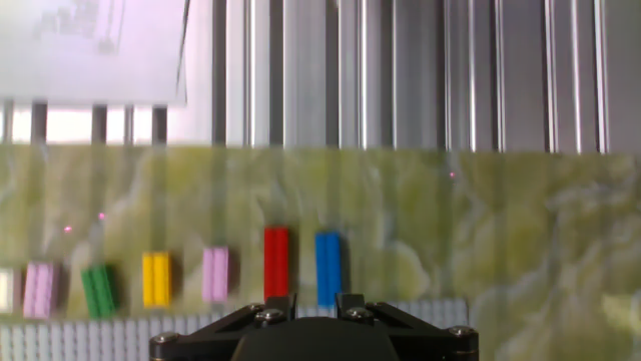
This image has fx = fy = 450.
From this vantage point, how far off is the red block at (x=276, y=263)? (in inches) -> about 11.6 inches
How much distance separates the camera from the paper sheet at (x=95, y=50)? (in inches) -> about 11.9 inches
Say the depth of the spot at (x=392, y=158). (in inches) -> about 12.4 inches
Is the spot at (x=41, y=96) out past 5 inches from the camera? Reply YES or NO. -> YES
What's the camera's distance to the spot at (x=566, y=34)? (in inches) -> about 13.0 inches
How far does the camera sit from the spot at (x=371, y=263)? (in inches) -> about 12.2 inches
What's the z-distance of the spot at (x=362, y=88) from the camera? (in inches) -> about 12.5 inches
